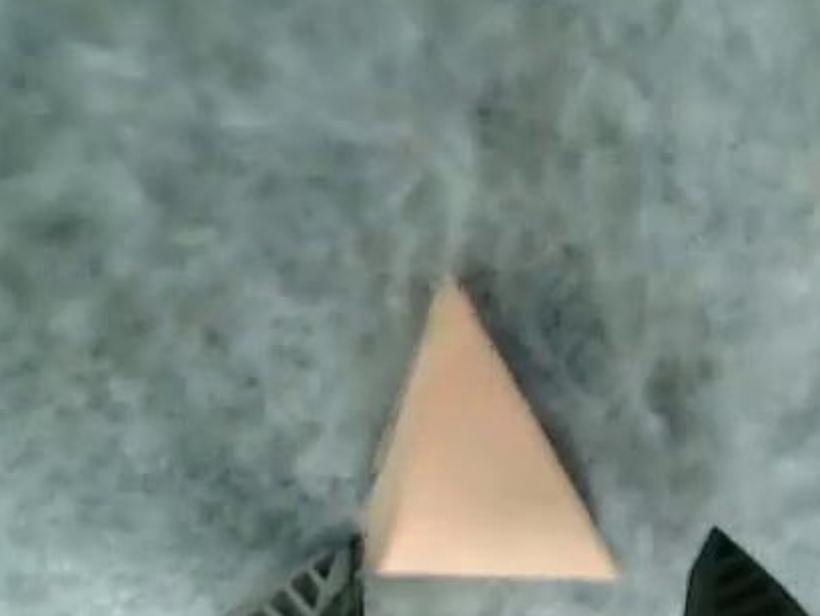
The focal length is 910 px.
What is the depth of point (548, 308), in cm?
12.3
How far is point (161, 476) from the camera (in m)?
0.122
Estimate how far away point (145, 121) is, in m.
0.097
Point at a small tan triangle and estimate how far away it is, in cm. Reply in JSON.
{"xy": [472, 492], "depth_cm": 12.7}
